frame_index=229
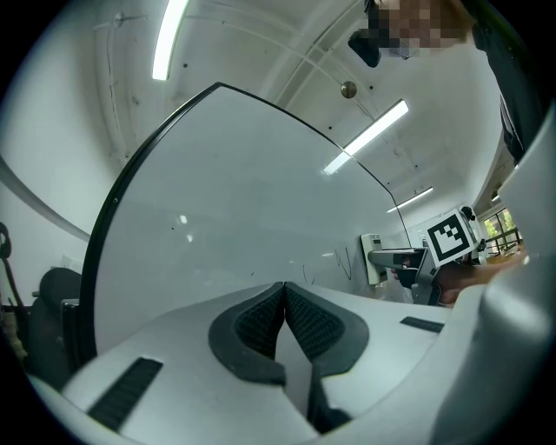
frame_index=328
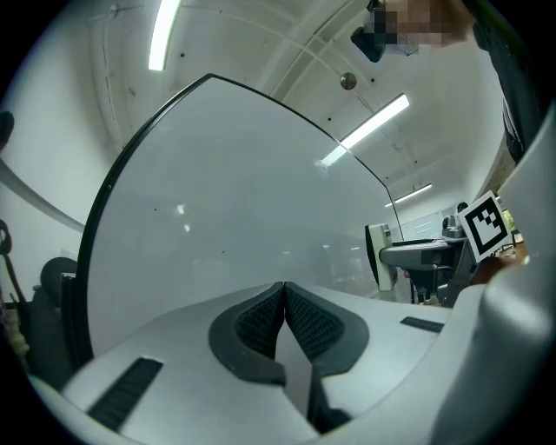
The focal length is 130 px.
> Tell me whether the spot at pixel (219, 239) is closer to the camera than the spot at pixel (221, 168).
yep
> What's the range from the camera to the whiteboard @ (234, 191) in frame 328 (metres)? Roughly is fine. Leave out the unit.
0.19
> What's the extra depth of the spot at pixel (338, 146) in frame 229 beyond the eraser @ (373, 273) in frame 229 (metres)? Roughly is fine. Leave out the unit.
0.29
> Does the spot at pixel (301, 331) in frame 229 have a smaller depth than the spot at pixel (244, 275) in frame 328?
yep
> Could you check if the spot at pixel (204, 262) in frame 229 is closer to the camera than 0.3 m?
yep
